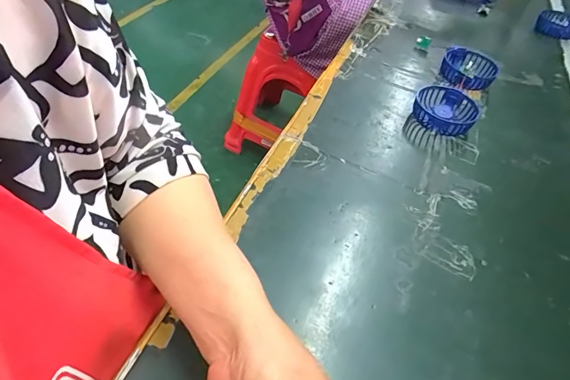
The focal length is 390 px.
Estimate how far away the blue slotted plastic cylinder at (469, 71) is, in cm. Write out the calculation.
Edge pixels: (441, 60), (495, 79)
Physical size ≈ 9.9 cm
Size in the image = √((495 - 441)² + (79 - 60)²) = 57 px
Depth = focal length · physical size / size in the image = 390 · 9.9 / 57 = 67.7 cm
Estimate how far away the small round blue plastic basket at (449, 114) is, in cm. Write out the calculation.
Edge pixels: (411, 111), (479, 111)
Physical size ≈ 10.3 cm
Size in the image = 479 - 411 = 68 px
Depth = focal length · physical size / size in the image = 390 · 10.3 / 68 = 59.1 cm
